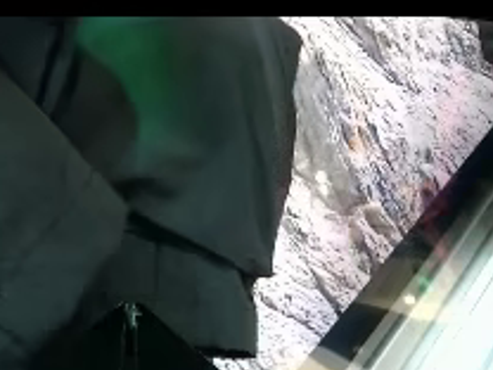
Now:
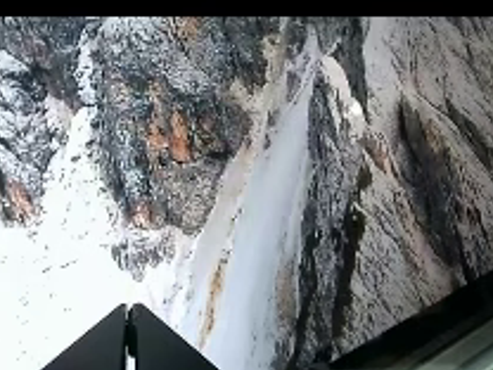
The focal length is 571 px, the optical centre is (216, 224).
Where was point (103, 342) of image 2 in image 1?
on the gripper
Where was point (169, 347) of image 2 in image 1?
on the gripper
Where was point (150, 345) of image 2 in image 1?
on the gripper
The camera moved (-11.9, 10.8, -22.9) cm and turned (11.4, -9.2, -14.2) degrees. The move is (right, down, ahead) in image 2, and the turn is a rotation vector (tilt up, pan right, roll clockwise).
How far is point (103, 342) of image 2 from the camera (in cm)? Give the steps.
Match in image 1: it moves with the camera, so can't triangulate
Depth ≈ 13.2 cm
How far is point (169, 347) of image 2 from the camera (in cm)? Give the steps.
Match in image 1: it moves with the camera, so can't triangulate
Depth ≈ 13.0 cm
